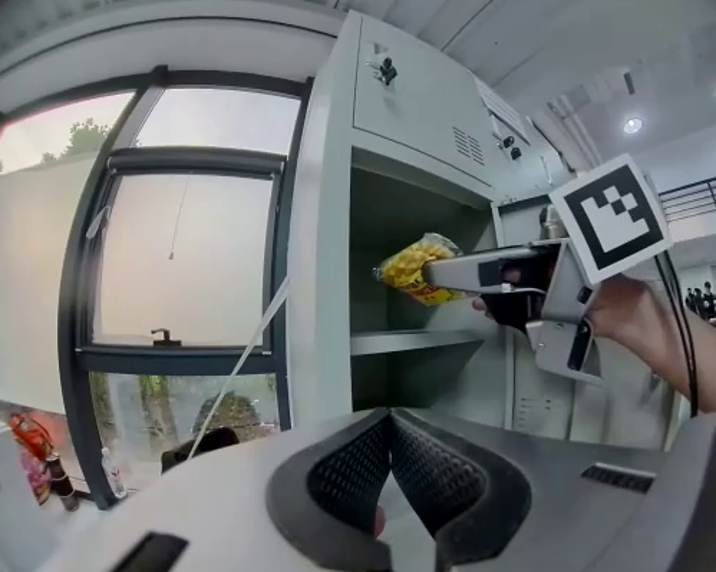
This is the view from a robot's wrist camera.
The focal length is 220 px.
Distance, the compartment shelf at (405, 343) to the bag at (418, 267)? 0.110 meters
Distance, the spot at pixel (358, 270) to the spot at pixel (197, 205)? 0.740 meters
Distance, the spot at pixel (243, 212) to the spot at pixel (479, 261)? 0.945 meters
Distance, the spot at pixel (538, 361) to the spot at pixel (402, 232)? 0.419 meters
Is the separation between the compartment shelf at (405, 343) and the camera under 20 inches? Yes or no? yes
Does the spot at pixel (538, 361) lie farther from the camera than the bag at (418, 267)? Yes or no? no
